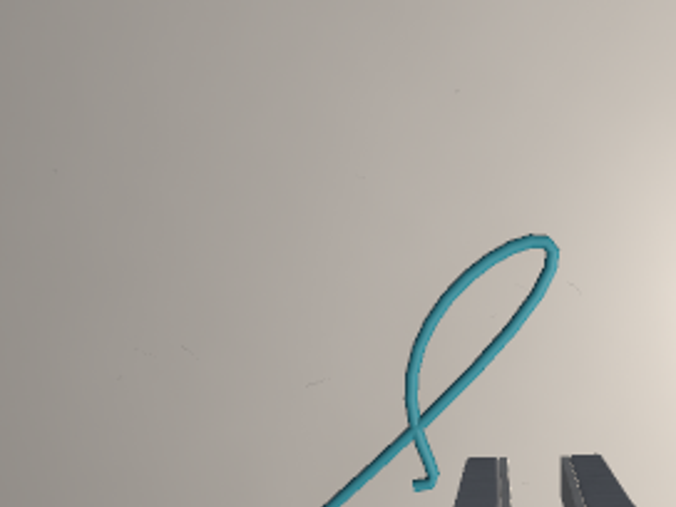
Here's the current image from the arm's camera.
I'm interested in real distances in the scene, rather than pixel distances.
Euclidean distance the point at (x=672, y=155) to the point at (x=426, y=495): 0.174 meters.
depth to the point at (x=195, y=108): 0.284 meters.
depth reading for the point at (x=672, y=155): 0.241 meters.
